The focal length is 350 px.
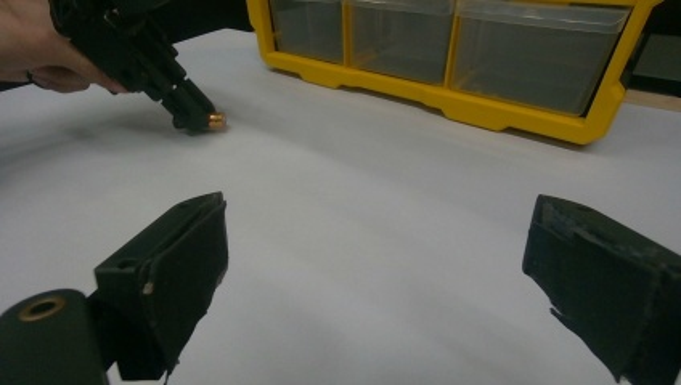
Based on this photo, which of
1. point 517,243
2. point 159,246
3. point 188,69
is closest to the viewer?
point 159,246

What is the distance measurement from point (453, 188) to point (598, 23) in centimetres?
14.8

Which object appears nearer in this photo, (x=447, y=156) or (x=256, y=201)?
(x=256, y=201)

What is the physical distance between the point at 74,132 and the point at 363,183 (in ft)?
1.054

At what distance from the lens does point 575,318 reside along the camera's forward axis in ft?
0.247

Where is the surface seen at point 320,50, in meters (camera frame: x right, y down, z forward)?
(-0.023, -0.168, 0.412)

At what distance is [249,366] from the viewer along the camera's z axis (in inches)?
6.59

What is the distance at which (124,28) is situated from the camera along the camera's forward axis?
27.4cm

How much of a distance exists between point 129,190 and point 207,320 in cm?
15.6

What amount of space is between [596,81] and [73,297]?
32.9cm

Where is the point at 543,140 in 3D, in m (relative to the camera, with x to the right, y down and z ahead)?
(0.178, -0.045, 0.303)

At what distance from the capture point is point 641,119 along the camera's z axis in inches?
12.62

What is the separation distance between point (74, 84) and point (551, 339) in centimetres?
39.7

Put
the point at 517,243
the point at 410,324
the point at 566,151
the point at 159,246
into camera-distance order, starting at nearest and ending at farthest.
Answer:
the point at 159,246
the point at 410,324
the point at 517,243
the point at 566,151

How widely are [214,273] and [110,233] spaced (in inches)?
8.01

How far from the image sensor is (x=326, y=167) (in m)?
0.289

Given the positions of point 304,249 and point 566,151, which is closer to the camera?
point 304,249

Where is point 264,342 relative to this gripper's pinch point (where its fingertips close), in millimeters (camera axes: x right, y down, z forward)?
(-47, 70, 64)

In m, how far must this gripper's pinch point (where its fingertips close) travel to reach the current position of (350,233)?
0.120

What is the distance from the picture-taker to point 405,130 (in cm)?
32.9

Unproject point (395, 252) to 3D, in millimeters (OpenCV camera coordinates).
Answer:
(35, 37, 216)

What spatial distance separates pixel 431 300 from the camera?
188mm

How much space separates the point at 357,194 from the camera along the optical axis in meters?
0.260

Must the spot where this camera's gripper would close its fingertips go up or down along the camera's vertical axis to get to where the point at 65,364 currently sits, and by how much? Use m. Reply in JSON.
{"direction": "down", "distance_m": 0.018}

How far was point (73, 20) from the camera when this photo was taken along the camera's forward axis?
25.3 cm

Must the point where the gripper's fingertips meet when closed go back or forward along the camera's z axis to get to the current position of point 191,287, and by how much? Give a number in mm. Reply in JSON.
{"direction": "back", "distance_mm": 35}

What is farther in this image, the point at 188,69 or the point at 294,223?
the point at 188,69
